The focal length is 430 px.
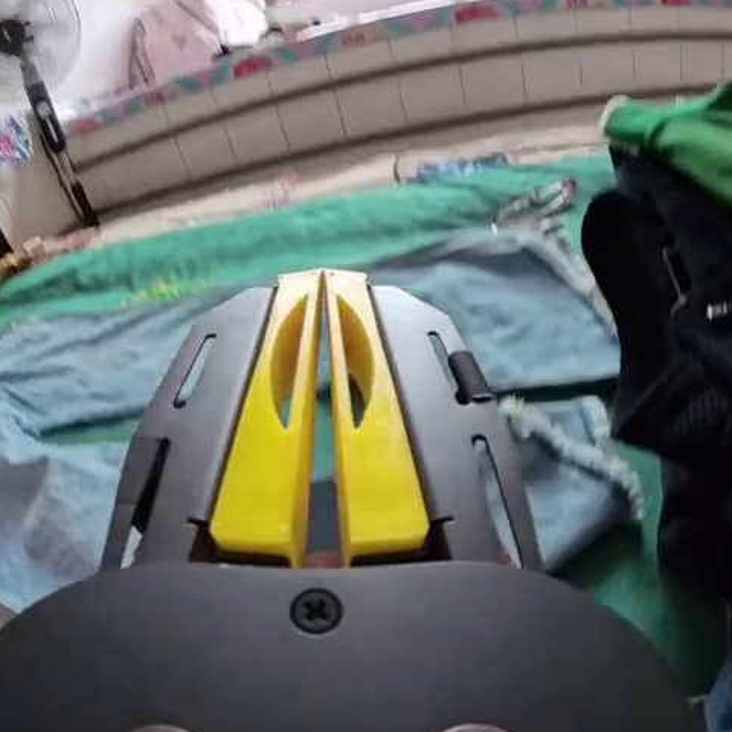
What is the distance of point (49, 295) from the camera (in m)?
0.78

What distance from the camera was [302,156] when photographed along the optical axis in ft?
4.81

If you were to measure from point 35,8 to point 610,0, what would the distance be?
192.0 centimetres

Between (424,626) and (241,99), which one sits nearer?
(424,626)

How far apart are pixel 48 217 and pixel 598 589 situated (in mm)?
2070

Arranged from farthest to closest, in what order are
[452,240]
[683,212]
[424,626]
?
[452,240], [683,212], [424,626]

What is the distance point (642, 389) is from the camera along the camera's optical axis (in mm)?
234

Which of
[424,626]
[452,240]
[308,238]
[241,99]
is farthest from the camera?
[241,99]

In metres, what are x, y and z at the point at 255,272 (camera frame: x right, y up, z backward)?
(-0.170, 0.142, -0.630)

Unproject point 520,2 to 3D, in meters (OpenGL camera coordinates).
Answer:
(0.551, 1.161, -1.029)

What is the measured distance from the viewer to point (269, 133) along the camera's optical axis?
1.41 metres

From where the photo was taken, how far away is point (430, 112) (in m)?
1.33

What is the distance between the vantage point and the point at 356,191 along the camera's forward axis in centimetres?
79.7

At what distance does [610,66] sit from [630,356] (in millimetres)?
1528

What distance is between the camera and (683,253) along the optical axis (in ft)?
0.70

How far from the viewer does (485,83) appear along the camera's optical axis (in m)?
1.24

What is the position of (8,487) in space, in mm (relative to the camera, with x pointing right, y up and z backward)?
(-353, -141, -336)

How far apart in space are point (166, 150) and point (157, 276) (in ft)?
3.61

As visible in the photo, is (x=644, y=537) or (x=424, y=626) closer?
(x=424, y=626)

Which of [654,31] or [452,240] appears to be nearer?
[452,240]

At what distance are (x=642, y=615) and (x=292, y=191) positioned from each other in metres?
0.93

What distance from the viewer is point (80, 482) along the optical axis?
33.5 cm

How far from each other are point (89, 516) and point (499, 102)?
160.1cm
